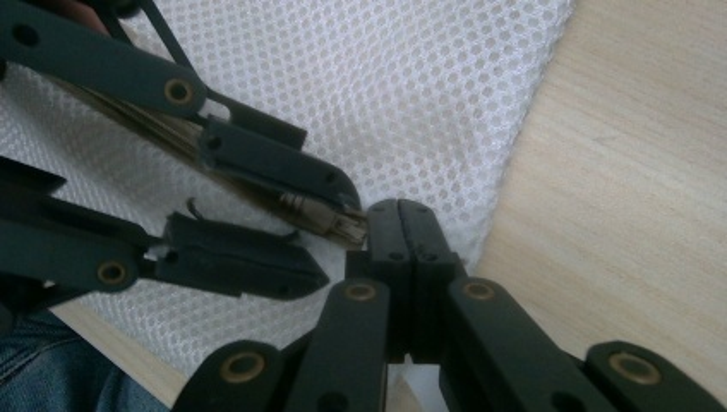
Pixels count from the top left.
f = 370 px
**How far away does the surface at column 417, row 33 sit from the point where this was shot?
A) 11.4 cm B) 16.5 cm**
A)

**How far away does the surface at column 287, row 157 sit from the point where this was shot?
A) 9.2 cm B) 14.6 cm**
A)

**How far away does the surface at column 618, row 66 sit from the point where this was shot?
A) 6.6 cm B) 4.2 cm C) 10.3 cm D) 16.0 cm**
C)

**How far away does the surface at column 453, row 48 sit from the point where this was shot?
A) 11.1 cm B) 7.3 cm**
A)

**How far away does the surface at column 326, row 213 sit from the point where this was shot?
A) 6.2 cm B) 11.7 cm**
B)

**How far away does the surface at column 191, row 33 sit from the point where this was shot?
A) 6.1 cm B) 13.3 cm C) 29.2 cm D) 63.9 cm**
B)

